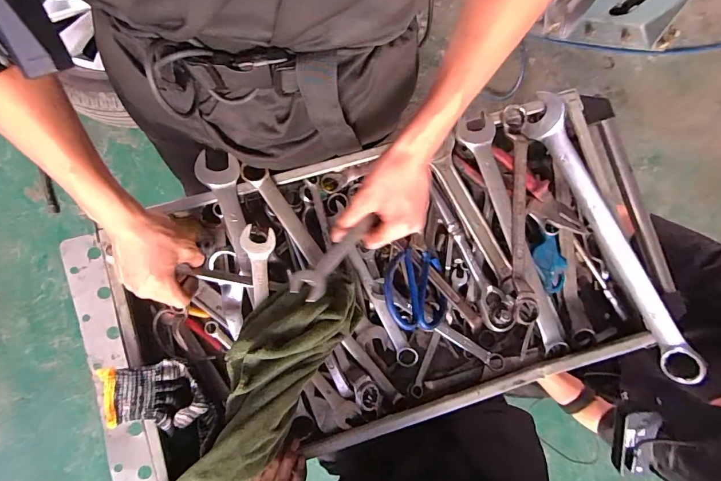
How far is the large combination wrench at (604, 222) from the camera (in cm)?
52.2
